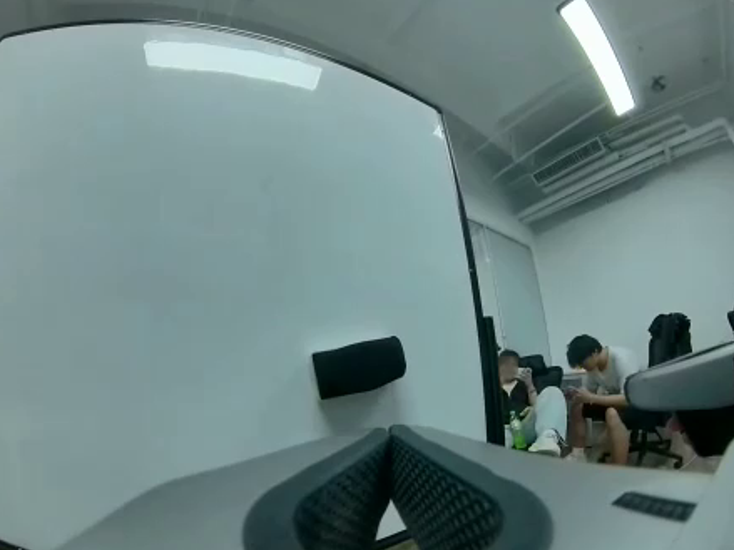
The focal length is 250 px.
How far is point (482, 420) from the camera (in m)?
0.396
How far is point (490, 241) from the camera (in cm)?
267.1
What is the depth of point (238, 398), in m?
0.226
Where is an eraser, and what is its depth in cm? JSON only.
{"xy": [358, 366], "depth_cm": 27.0}
